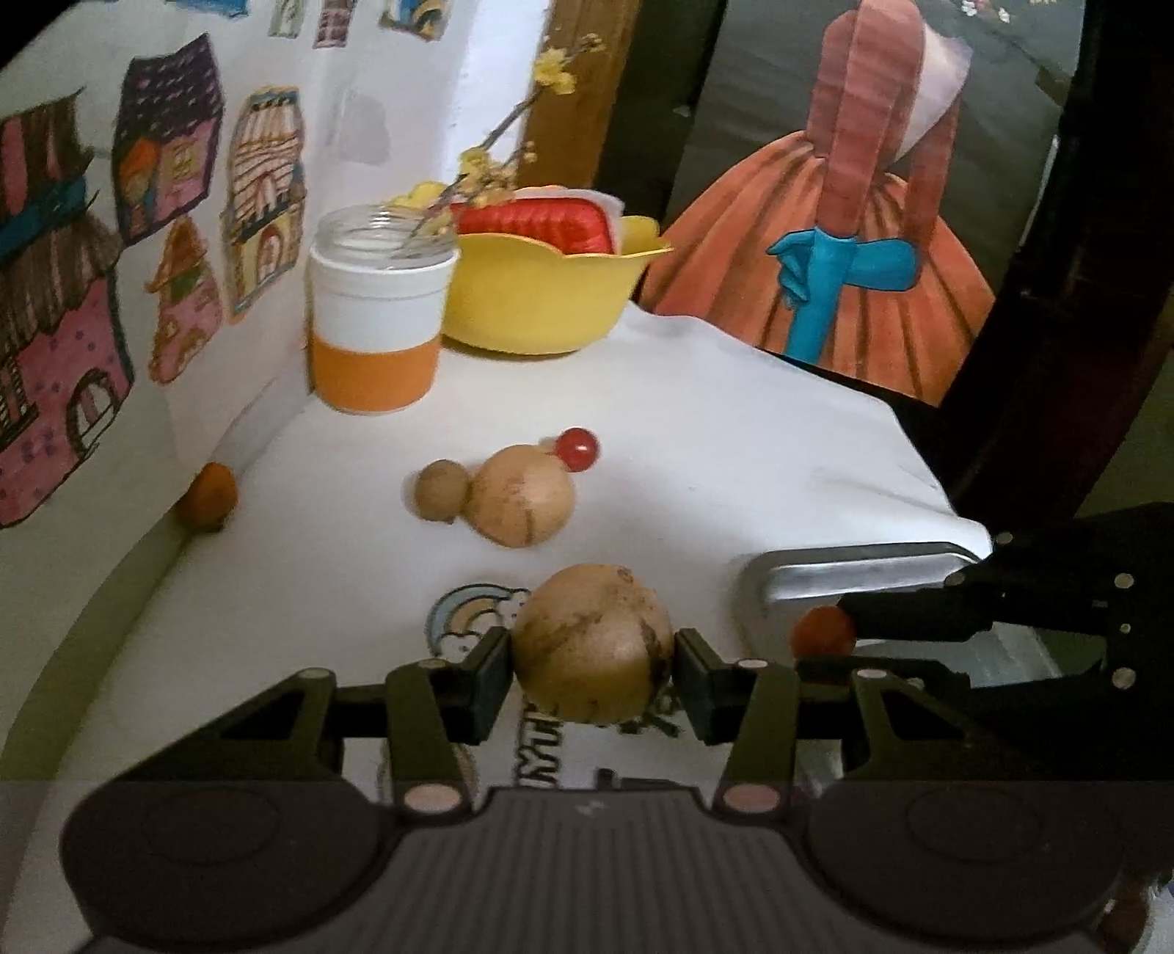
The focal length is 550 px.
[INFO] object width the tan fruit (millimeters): 43
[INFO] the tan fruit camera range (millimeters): 135
